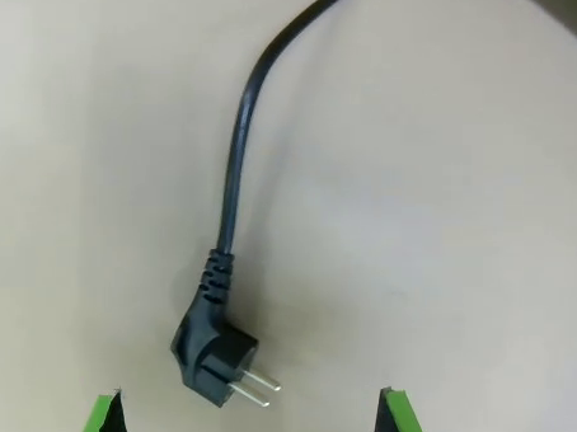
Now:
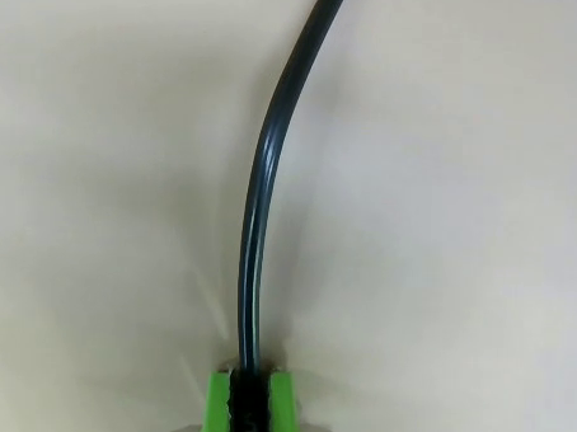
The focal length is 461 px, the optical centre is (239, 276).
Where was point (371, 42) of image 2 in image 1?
[373, 101]
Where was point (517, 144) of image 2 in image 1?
[469, 177]
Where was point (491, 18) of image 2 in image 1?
[457, 91]
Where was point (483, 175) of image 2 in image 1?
[442, 196]
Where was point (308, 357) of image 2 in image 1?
[307, 307]
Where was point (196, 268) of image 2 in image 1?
[241, 230]
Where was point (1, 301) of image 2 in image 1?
[101, 233]
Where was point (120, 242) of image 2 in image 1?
[195, 204]
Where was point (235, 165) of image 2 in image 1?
[277, 166]
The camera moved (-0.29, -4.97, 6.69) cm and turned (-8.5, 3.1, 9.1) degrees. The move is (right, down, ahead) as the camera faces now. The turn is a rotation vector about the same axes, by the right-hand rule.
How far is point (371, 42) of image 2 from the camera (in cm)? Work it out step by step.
In image 1: (373, 101)
Lens distortion: too large to triangulate
Depth by eye: about 12.0 cm
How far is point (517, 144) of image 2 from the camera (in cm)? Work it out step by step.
In image 1: (469, 177)
Lens distortion: too large to triangulate
Depth by eye: about 13.0 cm
